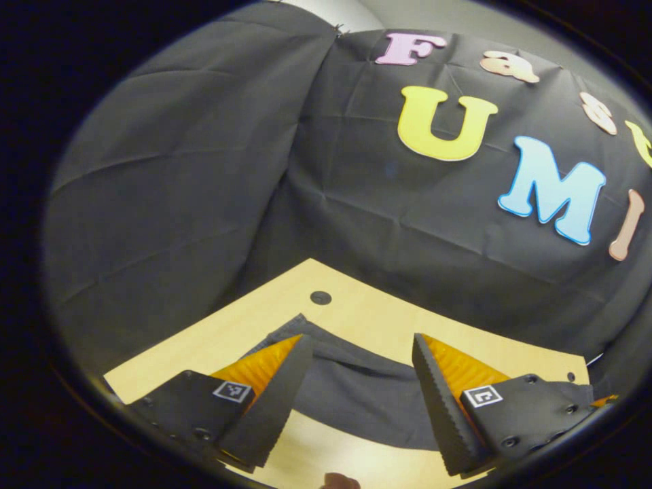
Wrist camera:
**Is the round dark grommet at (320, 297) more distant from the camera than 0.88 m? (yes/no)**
no

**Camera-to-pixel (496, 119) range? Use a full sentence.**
The camera's distance to pixel (496, 119) comes out to 0.445 m.

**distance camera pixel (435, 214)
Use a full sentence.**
Seen from the camera, pixel (435, 214) lies at a depth of 0.684 m.

